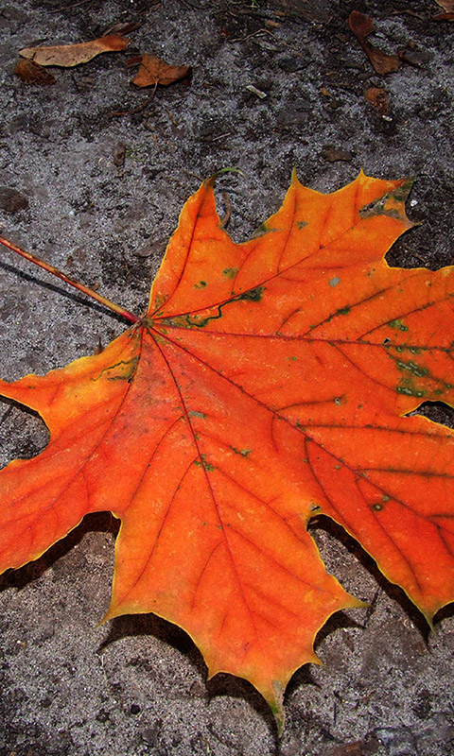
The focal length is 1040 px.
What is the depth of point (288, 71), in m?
0.415
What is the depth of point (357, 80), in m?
0.412
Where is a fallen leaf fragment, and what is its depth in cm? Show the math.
Position in the image: (75, 51)
Edge pixels: (23, 57), (129, 42)
Size in pixels = sqrt((129 - 23)**2 + (57 - 42)**2) = 107 px
Physical size ~ 4.3 cm
Distance = focal length * physical size / size in pixels = 1040 * 4.3 / 107 = 41.8 cm
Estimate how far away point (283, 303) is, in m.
0.331
